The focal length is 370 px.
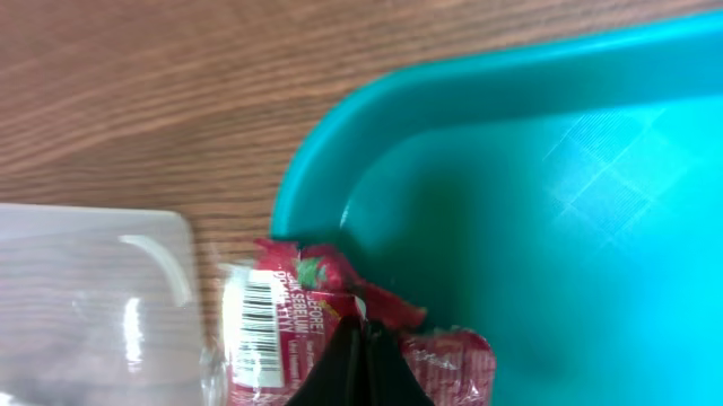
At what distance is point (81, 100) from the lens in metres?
0.153

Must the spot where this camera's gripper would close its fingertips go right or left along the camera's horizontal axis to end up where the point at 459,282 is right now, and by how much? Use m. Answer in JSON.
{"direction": "right", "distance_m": 0.026}

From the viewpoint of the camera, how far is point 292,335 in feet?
0.315

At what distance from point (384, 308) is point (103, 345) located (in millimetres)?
129

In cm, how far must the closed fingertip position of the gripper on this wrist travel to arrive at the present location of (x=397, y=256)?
2.3

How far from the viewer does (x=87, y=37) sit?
0.152m

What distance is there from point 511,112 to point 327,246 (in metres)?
0.059

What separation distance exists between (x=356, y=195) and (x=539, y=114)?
0.173 ft

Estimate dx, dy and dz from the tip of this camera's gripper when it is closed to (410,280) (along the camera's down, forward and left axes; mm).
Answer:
(-13, 7, -14)

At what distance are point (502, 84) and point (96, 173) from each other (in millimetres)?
158

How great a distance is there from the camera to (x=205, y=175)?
0.132 meters

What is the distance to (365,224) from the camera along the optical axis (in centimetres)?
10.8

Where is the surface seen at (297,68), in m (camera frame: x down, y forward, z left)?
(-0.044, 0.118, 0.021)

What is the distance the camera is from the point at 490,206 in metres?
0.093

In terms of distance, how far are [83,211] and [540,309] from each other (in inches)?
6.92

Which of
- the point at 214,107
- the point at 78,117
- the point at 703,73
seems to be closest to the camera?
the point at 703,73

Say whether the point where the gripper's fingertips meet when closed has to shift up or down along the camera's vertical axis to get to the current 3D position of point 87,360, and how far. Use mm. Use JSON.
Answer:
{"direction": "down", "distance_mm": 33}

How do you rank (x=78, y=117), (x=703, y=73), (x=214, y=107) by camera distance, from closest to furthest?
(x=703, y=73), (x=214, y=107), (x=78, y=117)

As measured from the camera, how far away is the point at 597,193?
0.086 metres

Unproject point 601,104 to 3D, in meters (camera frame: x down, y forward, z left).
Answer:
(-0.023, 0.084, -0.055)

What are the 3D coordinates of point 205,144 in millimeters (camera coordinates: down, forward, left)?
(-21, 131, 56)

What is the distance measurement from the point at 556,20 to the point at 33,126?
8.31 inches

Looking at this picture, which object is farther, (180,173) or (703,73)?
(180,173)

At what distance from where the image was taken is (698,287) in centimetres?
8.1

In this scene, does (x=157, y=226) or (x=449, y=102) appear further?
(x=157, y=226)

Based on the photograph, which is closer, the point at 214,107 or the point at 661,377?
the point at 661,377

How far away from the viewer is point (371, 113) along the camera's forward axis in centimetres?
9.3
